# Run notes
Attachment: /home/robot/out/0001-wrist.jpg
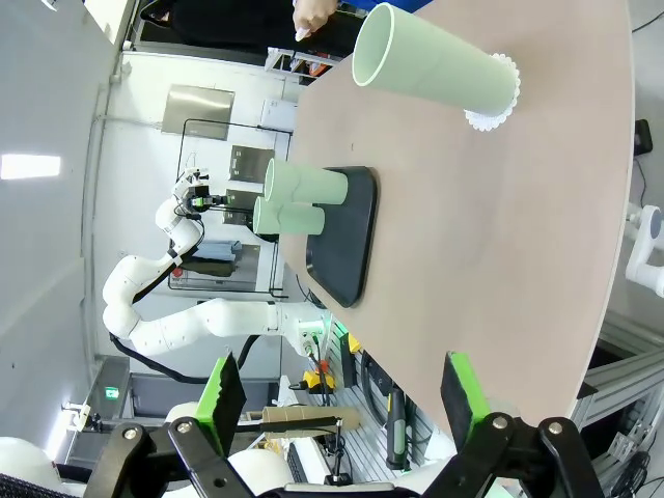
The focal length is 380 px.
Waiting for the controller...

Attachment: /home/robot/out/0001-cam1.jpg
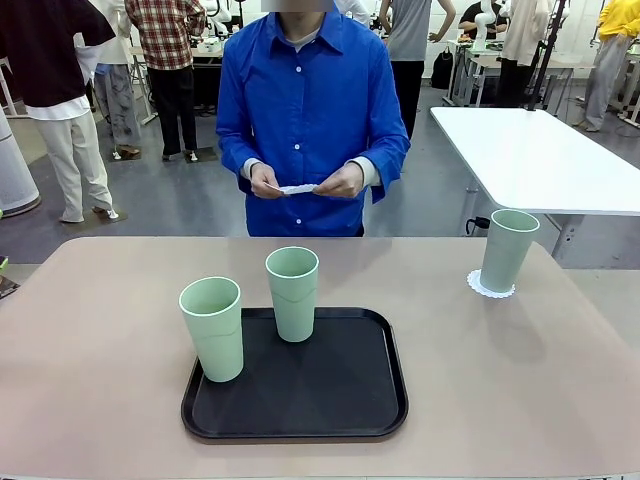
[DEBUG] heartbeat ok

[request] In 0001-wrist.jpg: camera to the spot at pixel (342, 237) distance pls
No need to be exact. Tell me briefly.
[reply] 76 cm, roughly.
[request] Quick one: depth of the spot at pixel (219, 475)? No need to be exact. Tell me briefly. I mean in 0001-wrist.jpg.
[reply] 7 cm.
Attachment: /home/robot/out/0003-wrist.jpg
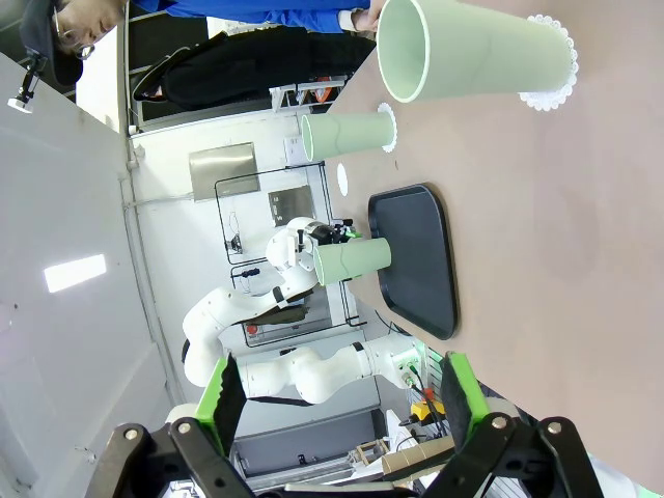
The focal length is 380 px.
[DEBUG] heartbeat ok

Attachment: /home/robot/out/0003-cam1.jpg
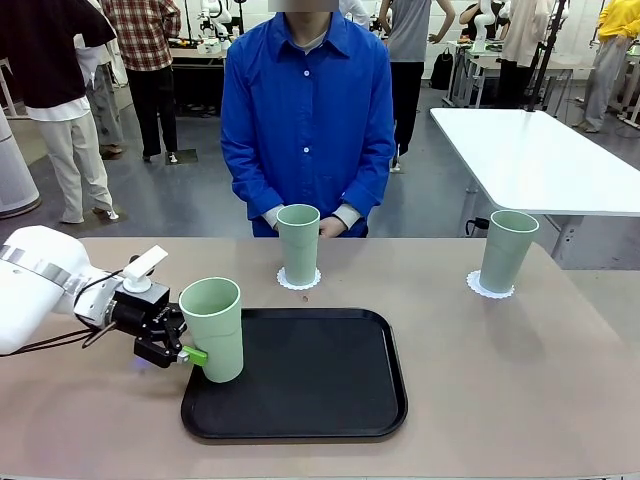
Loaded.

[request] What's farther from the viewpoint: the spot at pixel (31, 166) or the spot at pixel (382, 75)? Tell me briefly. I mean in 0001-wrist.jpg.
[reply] Probably the spot at pixel (31, 166).
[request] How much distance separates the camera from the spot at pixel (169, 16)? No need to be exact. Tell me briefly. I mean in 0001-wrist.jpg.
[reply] 204 cm, roughly.
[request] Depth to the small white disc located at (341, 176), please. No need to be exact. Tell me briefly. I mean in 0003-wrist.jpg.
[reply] I'd say 108 cm.
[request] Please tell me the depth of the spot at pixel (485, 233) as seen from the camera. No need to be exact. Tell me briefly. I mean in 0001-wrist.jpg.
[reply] Looks like 39 cm.
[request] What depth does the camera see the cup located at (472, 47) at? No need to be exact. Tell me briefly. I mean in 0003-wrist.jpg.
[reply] Roughly 22 cm.
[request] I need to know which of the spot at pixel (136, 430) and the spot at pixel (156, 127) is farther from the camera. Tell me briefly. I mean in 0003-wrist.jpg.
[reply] It's the spot at pixel (156, 127).
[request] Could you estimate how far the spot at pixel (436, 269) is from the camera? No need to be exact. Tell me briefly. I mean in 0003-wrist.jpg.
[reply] About 60 cm from the camera.
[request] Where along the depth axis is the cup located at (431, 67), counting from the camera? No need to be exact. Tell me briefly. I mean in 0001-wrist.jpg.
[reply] It's roughly 30 cm from the lens.
